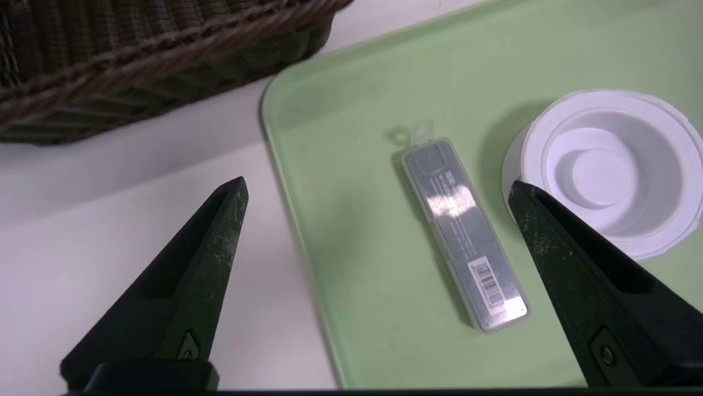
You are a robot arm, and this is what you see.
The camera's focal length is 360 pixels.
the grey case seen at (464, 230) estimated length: 4.9 inches
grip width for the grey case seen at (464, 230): 1.3 inches
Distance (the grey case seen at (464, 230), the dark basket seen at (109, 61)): 8.4 inches
